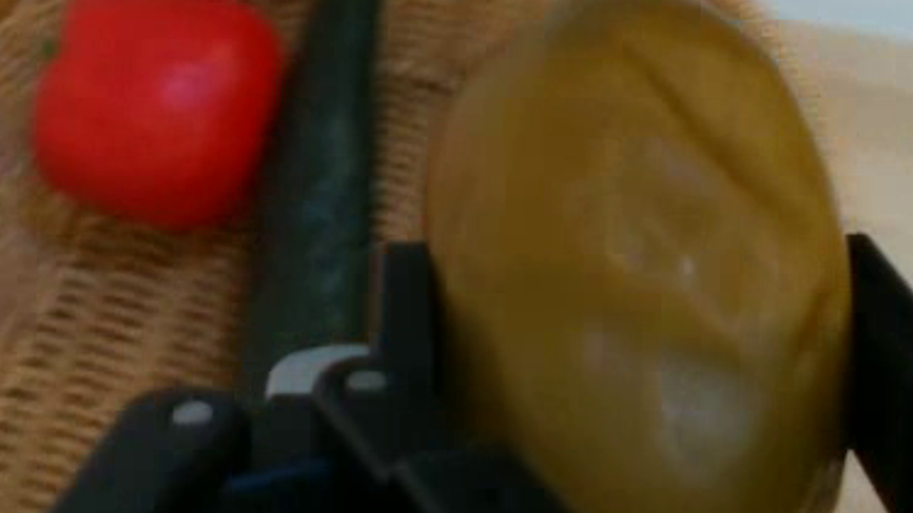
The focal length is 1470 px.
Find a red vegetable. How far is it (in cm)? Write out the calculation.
Location: (157, 103)
Opposite edges: (48, 65), (268, 138)
Apparent span = sqrt((268 - 48)**2 + (138 - 65)**2) = 232 px
Actual span ~ 6.4 cm
Depth = focal length * actual span / apparent span = 1470 * 6.4 / 232 = 40.6 cm
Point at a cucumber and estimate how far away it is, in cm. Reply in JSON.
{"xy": [328, 135], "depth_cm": 40.4}
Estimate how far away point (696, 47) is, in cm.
17.3
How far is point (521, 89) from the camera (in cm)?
17.3
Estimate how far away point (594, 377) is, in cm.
15.2
